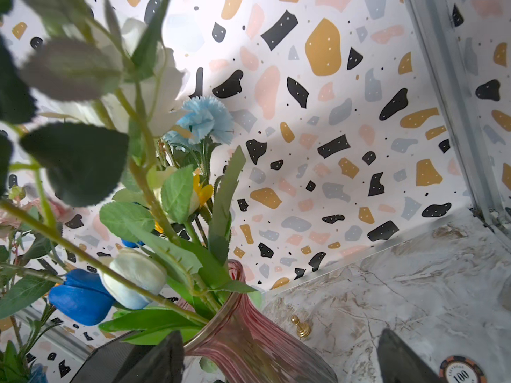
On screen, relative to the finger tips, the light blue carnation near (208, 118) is higher.
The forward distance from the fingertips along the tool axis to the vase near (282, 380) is 7.7 centimetres.
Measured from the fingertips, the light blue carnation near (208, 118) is 20.2 centimetres away.
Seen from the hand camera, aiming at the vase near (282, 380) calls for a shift down.
